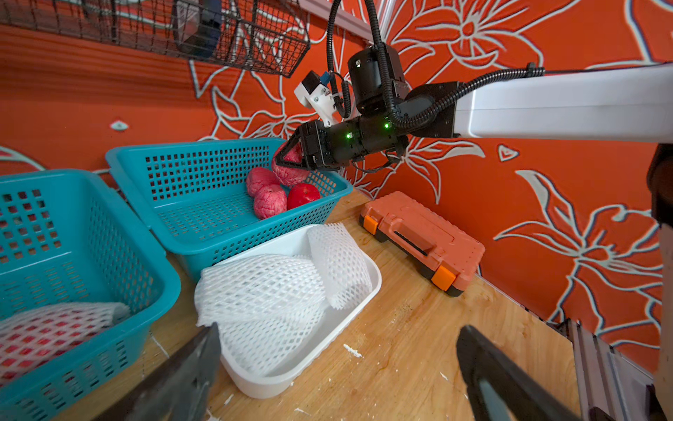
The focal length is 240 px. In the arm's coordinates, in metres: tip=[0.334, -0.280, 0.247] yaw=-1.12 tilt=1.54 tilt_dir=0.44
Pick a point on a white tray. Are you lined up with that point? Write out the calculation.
White tray: at (291, 244)
Spot straight below the gripper: below the picture
Gap right in the picture ≈ -0.039 m
Gap up in the picture ≈ 0.257 m
Picture right, in the arm's axes = (cos(yaw), sin(yaw)) = (cos(-1.12), sin(-1.12)) = (0.436, -0.900)
Picture up, in the arm's axes = (-sin(yaw), cos(yaw)) = (0.900, 0.436)
Move = gap right × picture right + gap up × picture up = -0.039 × (0.436, -0.900) + 0.257 × (0.900, 0.436) = (0.214, 0.147) m
Target = tip + move = (0.334, -0.280) + (0.214, 0.147) = (0.548, -0.133) m
Length of the move = √(0.214² + 0.147²) = 0.260 m
Lined up (within 0.02 m)? 0.260 ≥ 0.02, so no
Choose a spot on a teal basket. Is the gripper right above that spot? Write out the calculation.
Teal basket: at (80, 252)
Spot straight below the gripper: below the picture
Gap right in the picture ≈ -0.315 m
Gap up in the picture ≈ 0.196 m
Picture right, in the arm's axes = (cos(yaw), sin(yaw)) = (cos(-1.12), sin(-1.12)) = (0.436, -0.900)
Picture up, in the arm's axes = (-sin(yaw), cos(yaw)) = (0.900, 0.436)
Move = gap right × picture right + gap up × picture up = -0.315 × (0.436, -0.900) + 0.196 × (0.900, 0.436) = (0.039, 0.369) m
Target = tip + move = (0.334, -0.280) + (0.039, 0.369) = (0.373, 0.089) m
Length of the move = √(0.039² + 0.369²) = 0.371 m
Lined up (within 0.02 m)? 0.371 ≥ 0.02, so no
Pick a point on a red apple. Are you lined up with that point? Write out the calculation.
Red apple: at (305, 193)
Spot straight below the gripper: below the picture
Gap right in the picture ≈ -0.038 m
Gap up in the picture ≈ 0.395 m
Picture right, in the arm's axes = (cos(yaw), sin(yaw)) = (cos(-1.12), sin(-1.12)) = (0.436, -0.900)
Picture up, in the arm's axes = (-sin(yaw), cos(yaw)) = (0.900, 0.436)
Move = gap right × picture right + gap up × picture up = -0.038 × (0.436, -0.900) + 0.395 × (0.900, 0.436) = (0.339, 0.206) m
Target = tip + move = (0.334, -0.280) + (0.339, 0.206) = (0.673, -0.074) m
Length of the move = √(0.339² + 0.206²) = 0.397 m
Lined up (within 0.02 m)? 0.397 ≥ 0.02, so no
